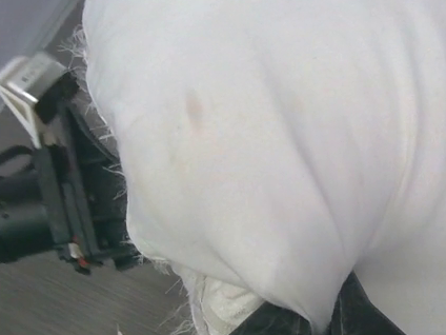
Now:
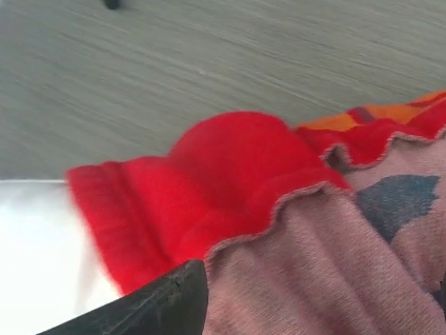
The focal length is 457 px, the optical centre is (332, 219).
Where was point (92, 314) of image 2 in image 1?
on the gripper
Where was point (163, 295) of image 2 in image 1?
on the gripper
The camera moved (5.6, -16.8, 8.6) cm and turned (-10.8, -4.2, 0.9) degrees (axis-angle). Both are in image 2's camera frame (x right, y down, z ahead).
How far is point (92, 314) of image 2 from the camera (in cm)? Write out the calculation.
Same point in image 1: it moves with the camera, so can't triangulate
Depth by eye ≈ 9.8 cm
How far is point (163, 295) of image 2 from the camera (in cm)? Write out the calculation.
Same point in image 1: it moves with the camera, so can't triangulate
Depth by eye ≈ 11.3 cm
